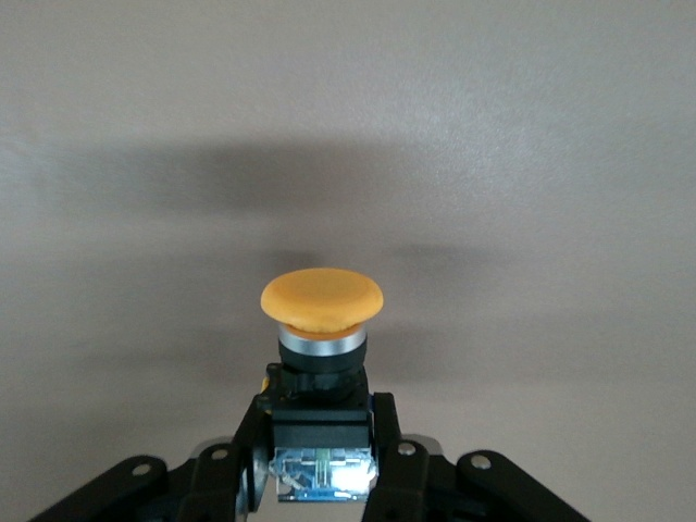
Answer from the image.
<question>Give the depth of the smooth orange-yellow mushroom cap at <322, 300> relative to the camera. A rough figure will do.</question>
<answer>The distance between the lens and the smooth orange-yellow mushroom cap at <322, 300> is 0.13 meters.</answer>
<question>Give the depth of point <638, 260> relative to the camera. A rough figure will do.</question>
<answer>The distance between the lens and point <638, 260> is 0.20 meters.</answer>
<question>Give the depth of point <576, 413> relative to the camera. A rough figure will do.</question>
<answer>The distance between the lens and point <576, 413> is 0.22 meters.</answer>
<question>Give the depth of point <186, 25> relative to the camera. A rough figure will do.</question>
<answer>The distance between the lens and point <186, 25> is 0.18 meters.</answer>
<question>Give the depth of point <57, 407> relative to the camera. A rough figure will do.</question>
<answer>The distance between the lens and point <57, 407> is 0.22 meters.</answer>
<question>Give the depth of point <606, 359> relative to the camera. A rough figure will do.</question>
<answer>The distance between the lens and point <606, 359> is 0.21 meters.</answer>
